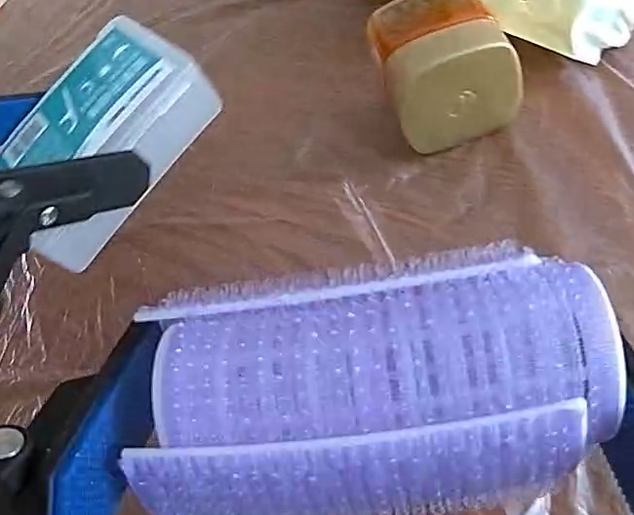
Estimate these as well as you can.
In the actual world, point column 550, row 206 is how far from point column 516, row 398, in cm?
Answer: approximately 13.0 centimeters
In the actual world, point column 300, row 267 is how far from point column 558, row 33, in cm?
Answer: approximately 12.7 centimeters
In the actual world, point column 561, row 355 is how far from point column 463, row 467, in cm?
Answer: approximately 1.9 centimeters
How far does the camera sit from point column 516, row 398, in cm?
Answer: approximately 7.3 centimeters
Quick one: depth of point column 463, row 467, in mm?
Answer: approximately 72 millimeters
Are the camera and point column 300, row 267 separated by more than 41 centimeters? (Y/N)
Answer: N
